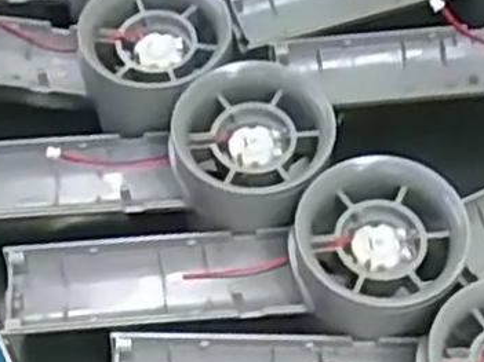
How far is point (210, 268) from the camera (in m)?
0.286
